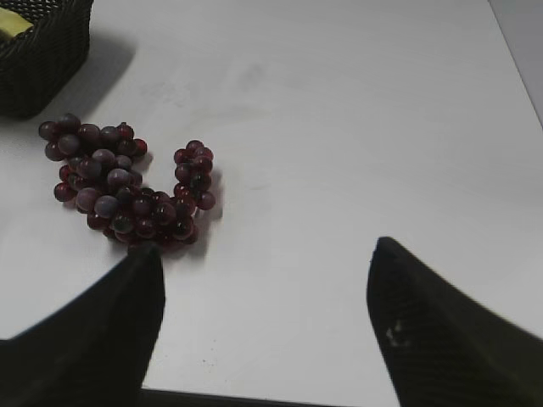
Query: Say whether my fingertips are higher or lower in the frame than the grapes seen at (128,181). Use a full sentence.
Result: In the frame, the fingertips appear lower than the grapes seen at (128,181).
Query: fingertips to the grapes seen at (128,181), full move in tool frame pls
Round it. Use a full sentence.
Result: Shift 11 cm to the left, 6 cm down and 22 cm forward.
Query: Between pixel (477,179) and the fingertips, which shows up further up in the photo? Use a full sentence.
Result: Pixel (477,179) is further up in the photo.
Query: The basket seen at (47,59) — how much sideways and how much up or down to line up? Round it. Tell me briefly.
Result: Jog 21 cm to the left and 2 cm up.
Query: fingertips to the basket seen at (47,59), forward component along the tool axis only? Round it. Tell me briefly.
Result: 33 cm ahead.
